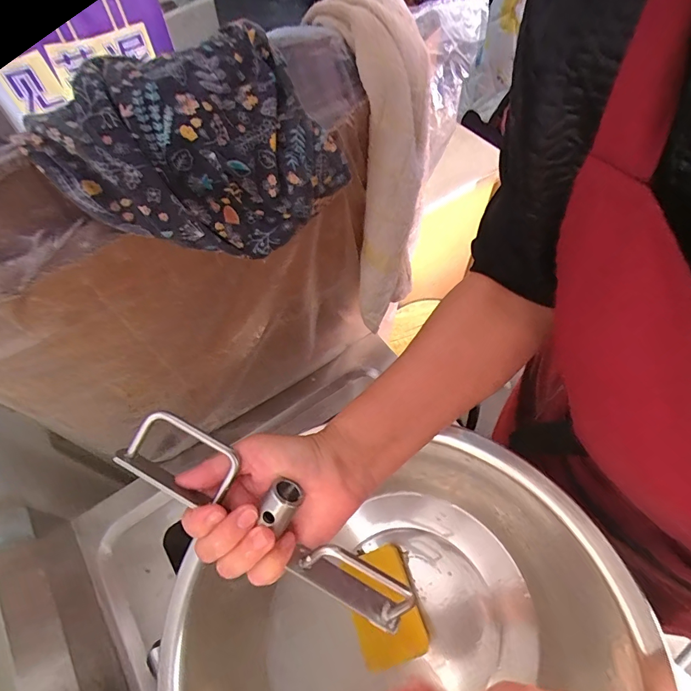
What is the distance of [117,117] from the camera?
9.57 inches

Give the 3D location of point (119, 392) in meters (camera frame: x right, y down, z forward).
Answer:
(-0.203, 0.043, 0.370)

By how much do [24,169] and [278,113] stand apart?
0.501ft

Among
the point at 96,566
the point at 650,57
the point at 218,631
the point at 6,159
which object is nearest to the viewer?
the point at 650,57

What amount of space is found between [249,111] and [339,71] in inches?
3.44

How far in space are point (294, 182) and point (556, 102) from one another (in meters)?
0.161

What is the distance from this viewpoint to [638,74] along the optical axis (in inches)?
6.67

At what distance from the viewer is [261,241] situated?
298 mm

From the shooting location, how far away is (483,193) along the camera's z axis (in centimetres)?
106.1

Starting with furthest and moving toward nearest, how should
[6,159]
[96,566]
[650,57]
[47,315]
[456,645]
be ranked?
[456,645]
[96,566]
[47,315]
[6,159]
[650,57]

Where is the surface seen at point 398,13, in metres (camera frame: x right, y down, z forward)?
(0.041, -0.252, 0.322)

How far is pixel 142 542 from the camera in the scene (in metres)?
0.486

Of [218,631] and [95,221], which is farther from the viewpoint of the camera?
[218,631]

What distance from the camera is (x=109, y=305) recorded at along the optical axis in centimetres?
28.8

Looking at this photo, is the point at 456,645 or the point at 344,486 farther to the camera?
the point at 456,645

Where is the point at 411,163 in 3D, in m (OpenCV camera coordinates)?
(0.056, -0.155, 0.356)

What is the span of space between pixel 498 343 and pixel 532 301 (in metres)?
0.045

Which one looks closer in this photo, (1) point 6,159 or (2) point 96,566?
(1) point 6,159

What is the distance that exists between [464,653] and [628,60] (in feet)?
2.132

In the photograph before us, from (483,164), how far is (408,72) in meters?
0.695

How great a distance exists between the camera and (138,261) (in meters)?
0.274

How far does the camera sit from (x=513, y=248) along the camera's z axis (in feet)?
0.970

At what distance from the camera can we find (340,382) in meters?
0.591
